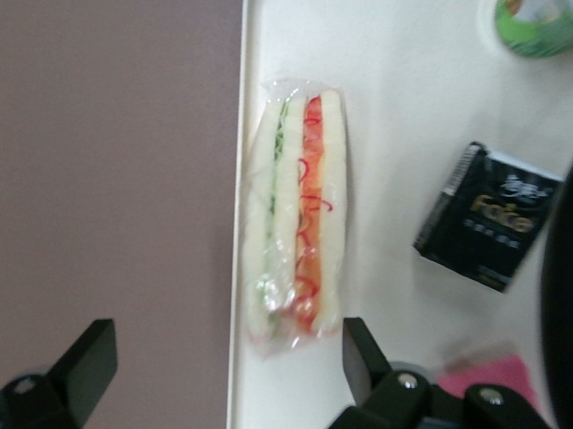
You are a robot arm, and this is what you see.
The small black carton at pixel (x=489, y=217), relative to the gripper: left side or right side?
Right.
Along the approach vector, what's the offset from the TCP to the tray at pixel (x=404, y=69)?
3.7 inches.
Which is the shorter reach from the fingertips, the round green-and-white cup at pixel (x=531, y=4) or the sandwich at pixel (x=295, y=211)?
The sandwich.
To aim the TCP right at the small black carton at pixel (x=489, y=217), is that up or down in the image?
Up.
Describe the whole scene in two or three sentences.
A sandwich in clear plastic wrap lies near the left edge of a white surface, with a black package to its right and a green and white item in the top right corner. A plain brownish-grey area fills the left side. Black gripper fingers reach in from the bottom, near something pink.
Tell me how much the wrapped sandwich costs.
I can't tell its price from the photo.
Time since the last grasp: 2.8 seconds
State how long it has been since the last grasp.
2.8 seconds
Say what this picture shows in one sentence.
A wrapped sandwich, a small black package and a few other items lie on a white surface, with dark gripper parts at the bottom of the view.
